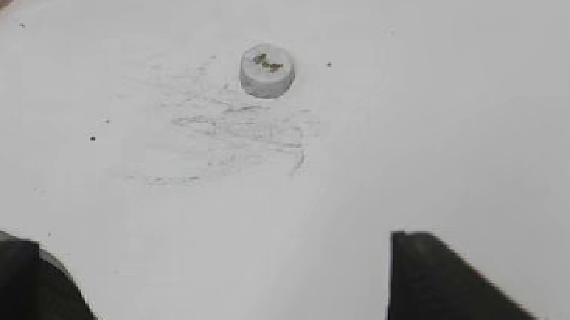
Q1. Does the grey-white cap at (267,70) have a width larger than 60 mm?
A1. no

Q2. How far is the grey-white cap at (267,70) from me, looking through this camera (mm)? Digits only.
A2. 414

